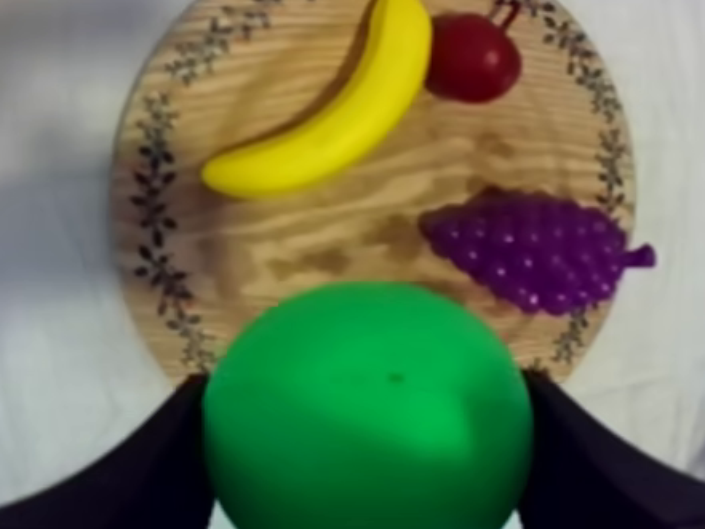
What's the z-distance of pixel (317, 222) from the camera? No need to be exact. Write numbers in words. Thirty-five centimetres
What's the z-distance of the board located at (296, 246) from the camera? No need to be exact. Write numbers in words. Thirty-five centimetres
What's the z-distance of the pear located at (370, 417) from the camera? No need to be exact. Write numbers in words. Eleven centimetres
What's the z-distance of pixel (3, 138) from the camera? No need to be exact. Write numbers in words. Thirty centimetres
What's the z-distance of pixel (641, 262) from the camera? No need to be exact. Write numbers in words. Thirty-six centimetres
What's the z-distance of pixel (184, 352) from the camera? No need to be exact. Write numbers in words. Thirty-four centimetres
Work out how far pixel (40, 445) is from the camera's viewpoint. No need to be exact. Write numbers in words. Thirty-four centimetres
